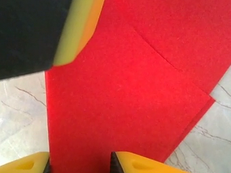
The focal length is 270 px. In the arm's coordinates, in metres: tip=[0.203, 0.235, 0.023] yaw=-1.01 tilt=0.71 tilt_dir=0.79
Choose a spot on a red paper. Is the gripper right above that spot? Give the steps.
Red paper: pixel (137, 105)
Spot straight below the gripper: (86, 164)
Gap right in the picture ≈ 0.021 m
Gap up in the picture ≈ 0.021 m
Picture right, in the arm's axes = (cos(yaw), sin(yaw)) = (cos(-1.01), sin(-1.01)) = (0.532, -0.847)
Picture up, in the arm's axes = (-sin(yaw), cos(yaw)) = (0.847, 0.532)
Move = gap right × picture right + gap up × picture up = 0.021 × (0.532, -0.847) + 0.021 × (0.847, 0.532) = (0.029, -0.007) m
Target = tip + move = (0.203, 0.235) + (0.029, -0.007) = (0.232, 0.228) m
Distance to move = √(0.029² + (-0.007)²) = 0.030 m
Lined up (within 0.02 m)? 0.030 ≥ 0.02, so no
